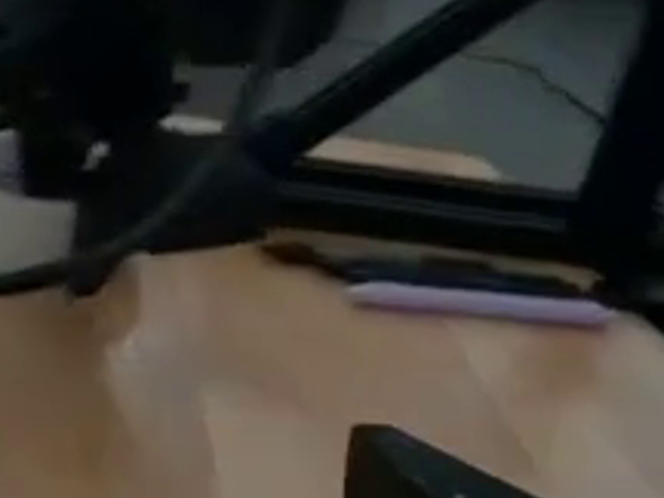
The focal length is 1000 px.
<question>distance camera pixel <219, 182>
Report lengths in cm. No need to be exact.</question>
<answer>Estimated at 36 cm.</answer>
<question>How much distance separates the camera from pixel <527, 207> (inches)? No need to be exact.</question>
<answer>Depth: 25 in.</answer>
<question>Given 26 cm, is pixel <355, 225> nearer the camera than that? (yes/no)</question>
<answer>No.</answer>
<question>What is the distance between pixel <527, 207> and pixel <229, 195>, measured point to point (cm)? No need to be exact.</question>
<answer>It's about 32 cm.</answer>
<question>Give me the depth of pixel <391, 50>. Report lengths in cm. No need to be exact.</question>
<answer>I'd estimate 55 cm.</answer>
